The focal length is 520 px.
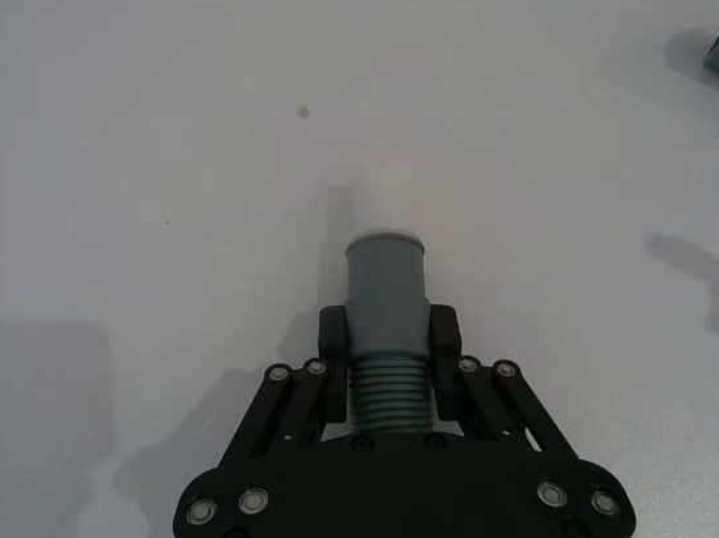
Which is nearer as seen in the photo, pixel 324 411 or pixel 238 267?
pixel 324 411

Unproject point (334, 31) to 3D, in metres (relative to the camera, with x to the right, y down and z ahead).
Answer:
(-0.011, -0.102, 0.220)

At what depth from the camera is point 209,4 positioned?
226 mm

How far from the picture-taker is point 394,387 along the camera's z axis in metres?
0.152

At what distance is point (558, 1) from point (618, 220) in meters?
0.114

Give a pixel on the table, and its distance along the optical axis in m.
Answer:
(149, 148), 0.196 m

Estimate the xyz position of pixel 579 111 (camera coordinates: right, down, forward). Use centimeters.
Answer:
(8.8, -6.3, 20.2)

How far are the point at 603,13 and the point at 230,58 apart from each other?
166 mm

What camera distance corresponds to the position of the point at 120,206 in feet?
0.610

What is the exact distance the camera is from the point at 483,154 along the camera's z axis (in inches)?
7.59

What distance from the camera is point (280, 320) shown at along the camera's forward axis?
169 millimetres

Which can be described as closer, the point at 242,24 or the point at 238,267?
the point at 238,267

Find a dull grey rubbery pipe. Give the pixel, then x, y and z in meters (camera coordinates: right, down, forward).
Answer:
(386,286), at (0.008, 0.006, 0.162)

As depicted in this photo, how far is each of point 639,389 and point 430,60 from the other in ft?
0.484

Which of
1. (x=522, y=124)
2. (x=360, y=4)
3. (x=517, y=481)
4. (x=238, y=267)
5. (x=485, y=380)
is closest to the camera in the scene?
(x=517, y=481)

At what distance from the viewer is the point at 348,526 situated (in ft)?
0.308

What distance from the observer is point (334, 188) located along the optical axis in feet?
0.615

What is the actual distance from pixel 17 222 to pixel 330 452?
148 millimetres

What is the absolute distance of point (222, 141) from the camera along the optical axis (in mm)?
197
